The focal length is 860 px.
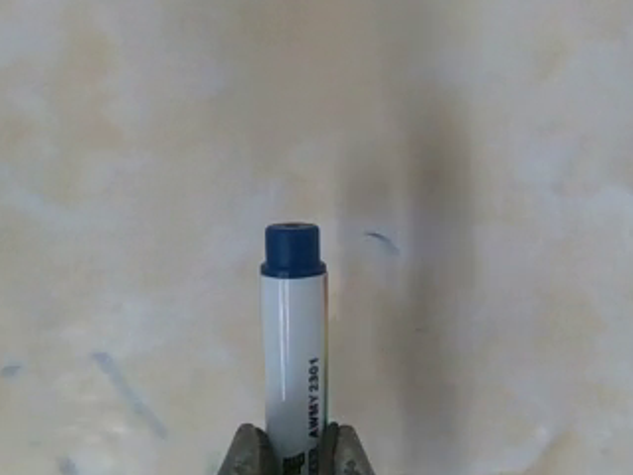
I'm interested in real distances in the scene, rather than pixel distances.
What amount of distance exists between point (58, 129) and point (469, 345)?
0.097 m

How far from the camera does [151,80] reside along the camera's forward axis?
0.583 feet

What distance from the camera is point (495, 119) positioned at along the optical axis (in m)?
0.163

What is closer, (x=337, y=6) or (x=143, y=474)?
(x=337, y=6)

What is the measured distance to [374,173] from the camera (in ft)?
0.557

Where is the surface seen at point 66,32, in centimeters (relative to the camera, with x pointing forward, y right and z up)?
(18.0, -5.1, 4.1)

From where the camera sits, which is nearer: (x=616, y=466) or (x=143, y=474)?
(x=616, y=466)

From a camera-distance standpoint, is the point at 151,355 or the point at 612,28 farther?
the point at 151,355

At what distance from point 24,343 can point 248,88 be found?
0.252ft

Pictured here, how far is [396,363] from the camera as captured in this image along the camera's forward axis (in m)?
0.173

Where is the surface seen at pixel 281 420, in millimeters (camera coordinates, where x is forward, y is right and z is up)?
(136, -6, -30)

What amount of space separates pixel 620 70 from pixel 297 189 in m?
0.064

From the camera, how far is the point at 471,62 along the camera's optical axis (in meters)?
0.163

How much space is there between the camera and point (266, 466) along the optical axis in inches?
4.73

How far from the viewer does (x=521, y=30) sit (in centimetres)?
16.1

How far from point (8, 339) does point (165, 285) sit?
0.041 meters

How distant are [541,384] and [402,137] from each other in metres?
0.056

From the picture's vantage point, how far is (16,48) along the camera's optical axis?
0.183 metres

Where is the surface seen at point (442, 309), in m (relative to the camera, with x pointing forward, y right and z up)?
(0.170, 0.025, -0.015)

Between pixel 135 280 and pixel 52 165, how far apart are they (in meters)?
0.030

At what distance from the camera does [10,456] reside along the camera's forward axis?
0.646ft
